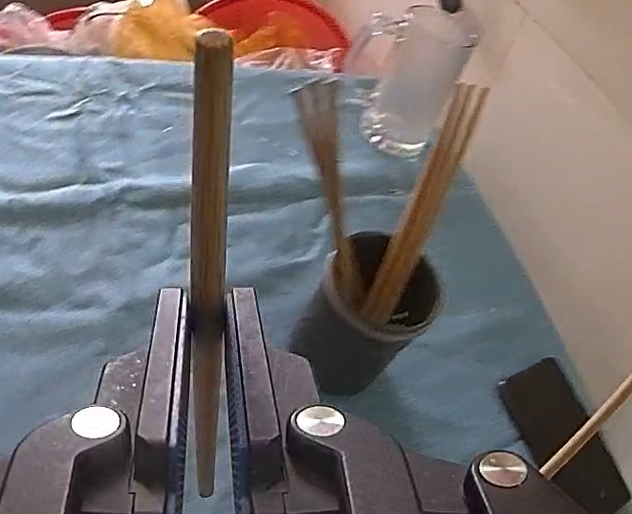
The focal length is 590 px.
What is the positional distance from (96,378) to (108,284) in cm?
8.0

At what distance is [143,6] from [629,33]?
695mm

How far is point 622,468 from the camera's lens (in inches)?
23.51

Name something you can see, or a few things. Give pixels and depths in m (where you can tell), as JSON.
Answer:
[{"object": "glass mug", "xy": [414, 81]}, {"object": "black flat slab", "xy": [567, 435]}, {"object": "dark cup", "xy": [368, 335], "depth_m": 0.367}, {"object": "brown wooden chopstick", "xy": [210, 177], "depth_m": 0.099}]

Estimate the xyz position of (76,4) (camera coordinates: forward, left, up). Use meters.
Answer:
(1.378, 0.633, 0.672)

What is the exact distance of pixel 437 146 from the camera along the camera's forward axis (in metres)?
0.39

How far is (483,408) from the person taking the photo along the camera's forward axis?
468 mm

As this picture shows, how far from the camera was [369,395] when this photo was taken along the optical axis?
0.44 m

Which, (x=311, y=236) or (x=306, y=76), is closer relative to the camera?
(x=311, y=236)

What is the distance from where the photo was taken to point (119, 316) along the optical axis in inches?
16.06

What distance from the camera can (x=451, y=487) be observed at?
77mm

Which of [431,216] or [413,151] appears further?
[413,151]

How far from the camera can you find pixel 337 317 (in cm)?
37.3

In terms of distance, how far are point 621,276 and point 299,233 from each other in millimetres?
374

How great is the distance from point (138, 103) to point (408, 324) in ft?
1.13

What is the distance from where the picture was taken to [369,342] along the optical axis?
0.37m

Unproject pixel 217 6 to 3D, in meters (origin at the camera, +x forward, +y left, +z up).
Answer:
(0.988, 0.172, 0.453)

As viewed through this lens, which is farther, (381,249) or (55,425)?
(381,249)
